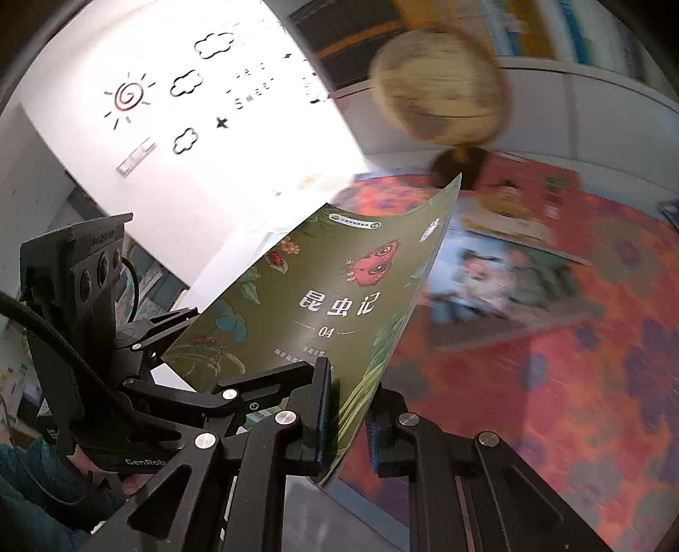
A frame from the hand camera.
**What's the 3D distance the green book located at (340, 306) to the spot at pixel (250, 208)?**
158.6 cm.

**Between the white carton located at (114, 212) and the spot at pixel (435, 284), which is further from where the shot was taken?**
No white carton in view, so I can't say.

**Find the distance between the spot at pixel (554, 350) and the camera.**
17.8 cm.

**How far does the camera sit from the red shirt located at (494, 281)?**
I can't answer that: there isn't a red shirt in the photo.

